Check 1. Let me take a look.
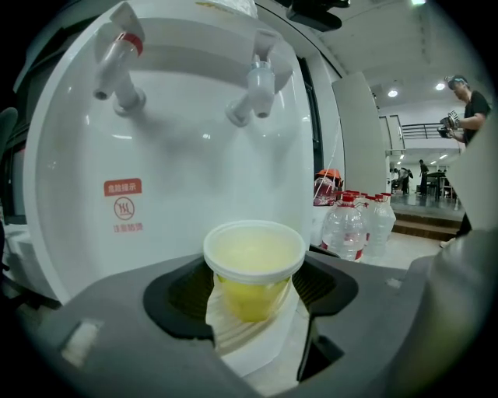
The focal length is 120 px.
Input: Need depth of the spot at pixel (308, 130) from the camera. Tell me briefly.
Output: It's roughly 13.2 cm from the lens.
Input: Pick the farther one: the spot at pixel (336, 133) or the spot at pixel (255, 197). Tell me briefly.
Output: The spot at pixel (336, 133), it's more distant.
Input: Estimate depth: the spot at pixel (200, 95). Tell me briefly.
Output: Its depth is about 9.0 cm.
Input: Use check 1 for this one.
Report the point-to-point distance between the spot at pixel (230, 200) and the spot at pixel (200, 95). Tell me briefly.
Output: About 11.2 cm apart.
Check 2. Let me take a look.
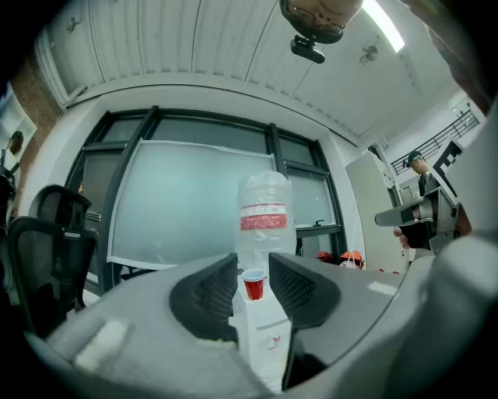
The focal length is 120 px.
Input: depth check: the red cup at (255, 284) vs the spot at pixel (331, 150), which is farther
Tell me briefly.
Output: The spot at pixel (331, 150) is the farther one.
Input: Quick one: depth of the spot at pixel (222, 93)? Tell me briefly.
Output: The depth is 115.1 cm.
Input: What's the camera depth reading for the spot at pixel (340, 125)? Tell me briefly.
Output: Close to 181.2 cm.
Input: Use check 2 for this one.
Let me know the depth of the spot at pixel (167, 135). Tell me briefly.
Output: Somewhere near 122.2 cm.
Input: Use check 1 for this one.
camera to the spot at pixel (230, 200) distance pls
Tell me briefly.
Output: Its depth is about 11.4 cm.
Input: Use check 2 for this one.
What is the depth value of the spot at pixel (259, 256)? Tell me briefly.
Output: Looks like 39.1 cm.
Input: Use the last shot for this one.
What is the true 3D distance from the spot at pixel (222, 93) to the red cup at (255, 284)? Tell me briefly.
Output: Straight line: 179.3 cm.
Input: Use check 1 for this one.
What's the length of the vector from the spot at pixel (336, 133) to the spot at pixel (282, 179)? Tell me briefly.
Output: Estimated: 147.0 cm.
